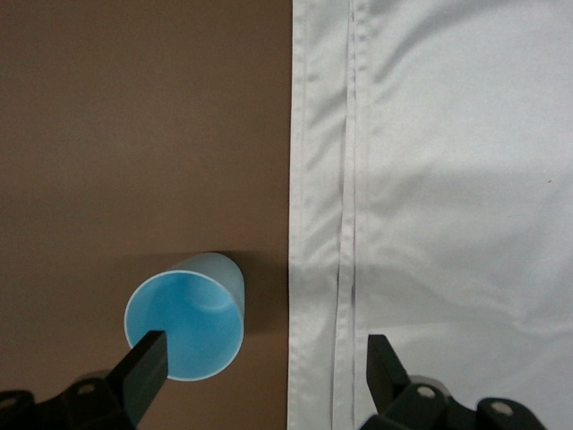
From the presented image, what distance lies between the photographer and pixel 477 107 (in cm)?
27.7

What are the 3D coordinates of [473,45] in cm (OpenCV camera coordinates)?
(14.4, -13.6, 27.0)

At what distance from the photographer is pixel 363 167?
0.931ft

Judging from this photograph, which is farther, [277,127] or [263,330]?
[263,330]

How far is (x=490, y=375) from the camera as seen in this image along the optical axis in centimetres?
31.5

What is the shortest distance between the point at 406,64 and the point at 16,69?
1.009ft

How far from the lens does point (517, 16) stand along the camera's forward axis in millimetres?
267

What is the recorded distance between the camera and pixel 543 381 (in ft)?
1.037

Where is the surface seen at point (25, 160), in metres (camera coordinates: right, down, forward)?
(-0.218, -0.048, 0.284)

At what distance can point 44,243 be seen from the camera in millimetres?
295

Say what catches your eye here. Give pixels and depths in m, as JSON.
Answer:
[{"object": "blue cup", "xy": [184, 326], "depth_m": 0.279}]

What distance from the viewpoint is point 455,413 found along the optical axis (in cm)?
10.2

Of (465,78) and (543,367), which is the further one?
(543,367)

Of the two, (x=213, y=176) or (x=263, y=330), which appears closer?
(x=213, y=176)

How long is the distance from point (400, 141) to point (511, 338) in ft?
0.669

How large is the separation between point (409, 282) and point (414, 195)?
0.248 feet

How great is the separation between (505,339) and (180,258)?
298 mm

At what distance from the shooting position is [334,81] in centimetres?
27.5
